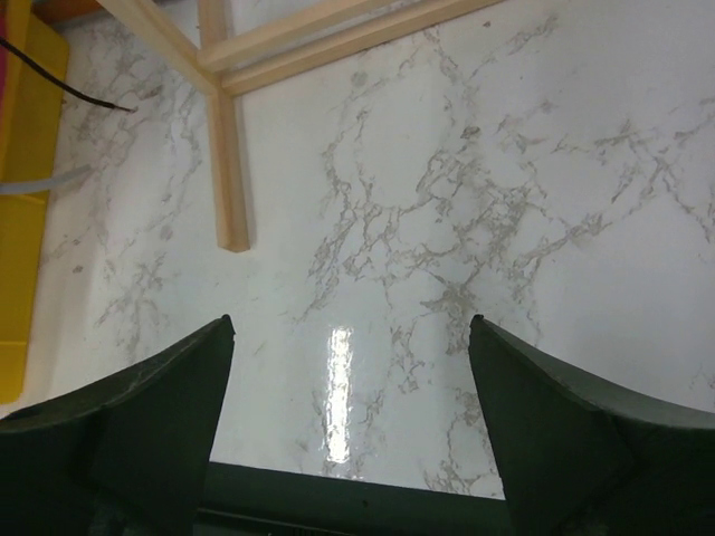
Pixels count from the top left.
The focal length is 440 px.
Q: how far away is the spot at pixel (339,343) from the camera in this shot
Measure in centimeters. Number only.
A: 29.4
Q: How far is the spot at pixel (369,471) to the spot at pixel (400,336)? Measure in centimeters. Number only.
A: 8.7
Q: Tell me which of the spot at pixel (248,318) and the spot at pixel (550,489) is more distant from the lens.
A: spot at pixel (248,318)
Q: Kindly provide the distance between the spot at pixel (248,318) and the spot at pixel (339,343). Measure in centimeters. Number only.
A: 7.2
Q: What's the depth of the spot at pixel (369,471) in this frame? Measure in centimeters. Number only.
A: 27.3
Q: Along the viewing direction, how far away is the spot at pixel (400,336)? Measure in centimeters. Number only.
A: 28.3
